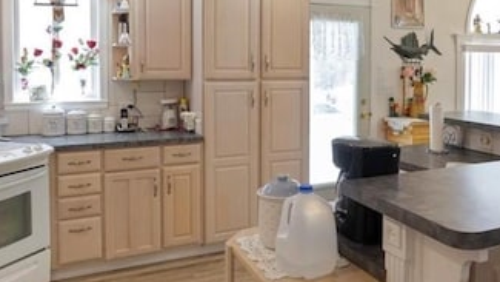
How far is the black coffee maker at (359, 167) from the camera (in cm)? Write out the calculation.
Opposite edges: (365, 138), (365, 245)
Real size: about 35.5 cm
Apparent size = 245 - 138 = 107 px
Focal length: about 470 px
Depth = focal length * real size / apparent size = 470 * 35.5 / 107 = 155.9 cm
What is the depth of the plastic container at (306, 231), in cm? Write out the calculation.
Opposite edges: (301, 184), (309, 279)
Real size: about 27.4 cm
Apparent size = sqrt((309 - 301)^2 + (279 - 184)^2) = 95 px
Depth = focal length * real size / apparent size = 470 * 27.4 / 95 = 135.6 cm
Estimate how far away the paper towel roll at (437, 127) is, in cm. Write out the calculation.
Opposite edges: (436, 102), (436, 152)
Real size: about 28.2 cm
Apparent size = 152 - 102 = 50 px
Depth = focal length * real size / apparent size = 470 * 28.2 / 50 = 265.1 cm
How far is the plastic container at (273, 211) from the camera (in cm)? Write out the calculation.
Opposite edges: (288, 175), (260, 243)
Real size: about 24.1 cm
Apparent size = sqrt((288 - 260)^2 + (243 - 175)^2) = 74 px
Depth = focal length * real size / apparent size = 470 * 24.1 / 74 = 153.1 cm
